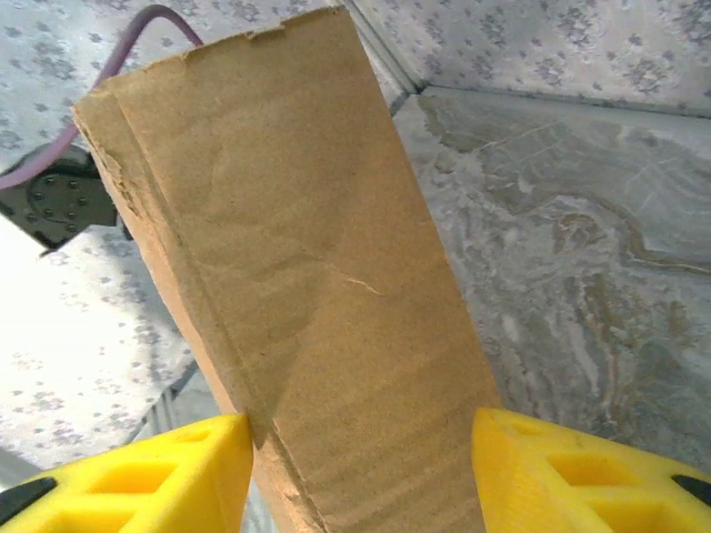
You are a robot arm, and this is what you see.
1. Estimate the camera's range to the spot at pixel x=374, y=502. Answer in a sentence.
Its depth is about 3.9 in.
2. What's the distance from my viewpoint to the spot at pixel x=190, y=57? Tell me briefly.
Looks like 3.3 in.
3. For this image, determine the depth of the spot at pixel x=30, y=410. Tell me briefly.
Maybe 27.9 in.
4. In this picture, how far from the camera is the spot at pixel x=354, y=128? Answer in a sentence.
The depth is 3.7 in.
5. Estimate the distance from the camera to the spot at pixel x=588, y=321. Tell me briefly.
Somewhere near 15.4 in.
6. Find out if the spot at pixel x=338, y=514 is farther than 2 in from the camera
Yes
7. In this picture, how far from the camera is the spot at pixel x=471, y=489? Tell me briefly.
4.1 in, roughly.
